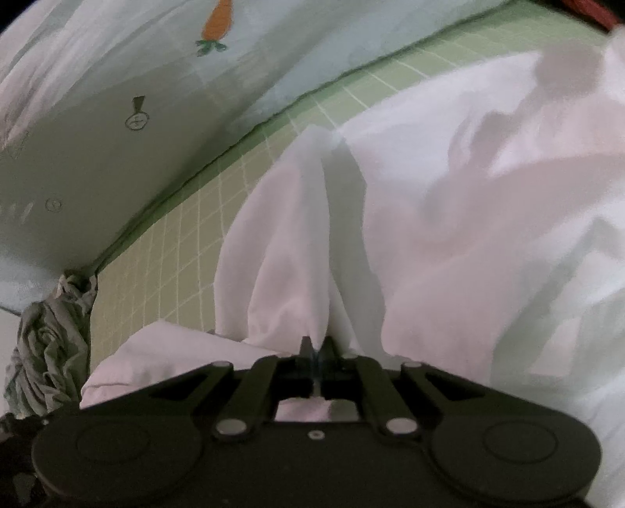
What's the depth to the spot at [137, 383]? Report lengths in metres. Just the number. 0.136
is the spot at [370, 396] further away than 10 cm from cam no
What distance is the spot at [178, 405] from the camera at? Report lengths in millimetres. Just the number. 60
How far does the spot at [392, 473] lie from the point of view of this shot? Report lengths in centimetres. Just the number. 4.2
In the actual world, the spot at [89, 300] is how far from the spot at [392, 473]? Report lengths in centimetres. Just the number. 58.0
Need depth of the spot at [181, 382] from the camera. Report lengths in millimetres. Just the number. 74
